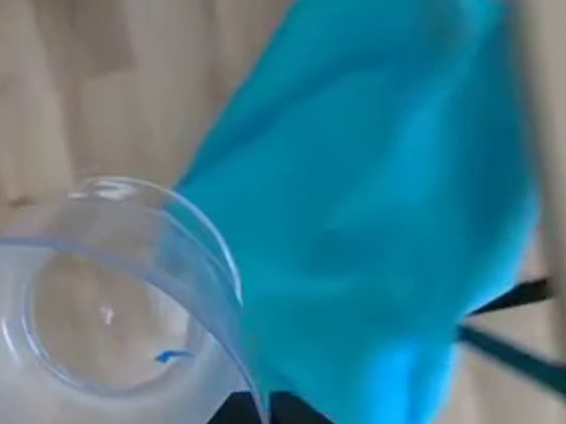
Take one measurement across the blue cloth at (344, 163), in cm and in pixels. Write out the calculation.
True size: about 15.0 cm
Edge pixels: (232, 100), (519, 261)
Size in the image = sqrt((519 - 232)^2 + (261 - 100)^2) = 329 px
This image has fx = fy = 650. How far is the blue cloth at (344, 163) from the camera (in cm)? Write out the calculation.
Distance from the camera = focal length * true size / size in the image = 650 * 15.0 / 329 = 29.6 cm
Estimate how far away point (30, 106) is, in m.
0.317
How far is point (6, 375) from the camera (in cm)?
17.1
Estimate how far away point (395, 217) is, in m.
0.295
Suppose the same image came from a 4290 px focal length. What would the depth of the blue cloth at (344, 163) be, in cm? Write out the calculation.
Distance from the camera = focal length * true size / size in the image = 4290 * 15.0 / 329 = 195.6 cm
